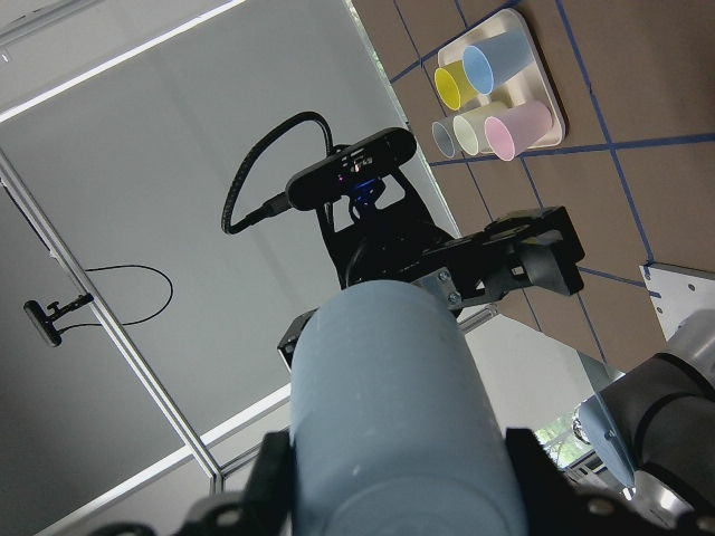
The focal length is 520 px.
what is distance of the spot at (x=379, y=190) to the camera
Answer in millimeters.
around 335 millimeters
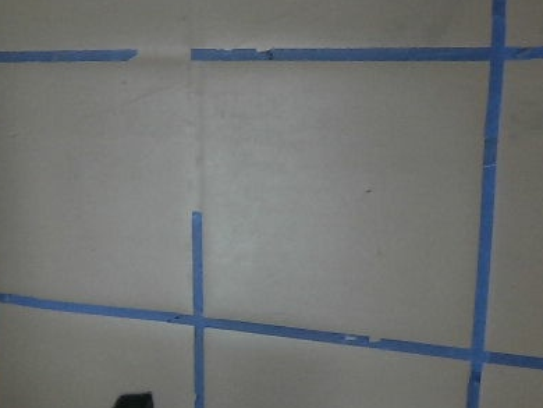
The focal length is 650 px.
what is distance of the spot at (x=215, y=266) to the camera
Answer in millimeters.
around 583 millimeters
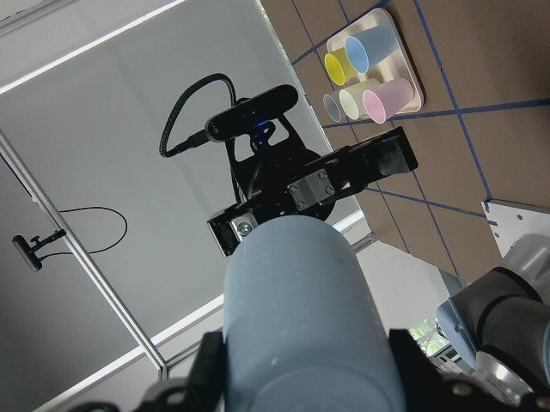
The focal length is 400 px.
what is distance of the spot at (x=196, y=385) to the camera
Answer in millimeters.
around 115 millimeters
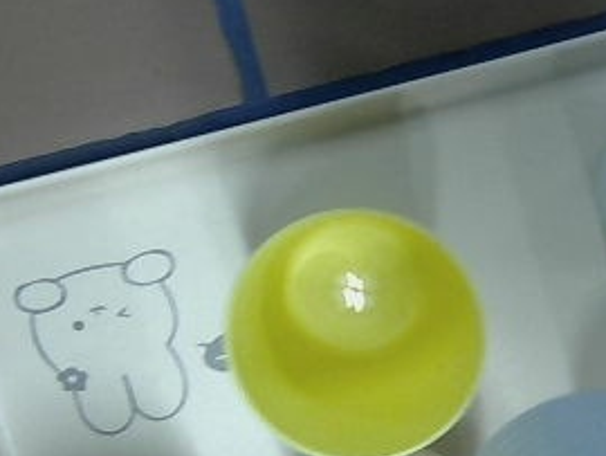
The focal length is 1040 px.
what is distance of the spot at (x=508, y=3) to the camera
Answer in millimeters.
around 366 millimeters
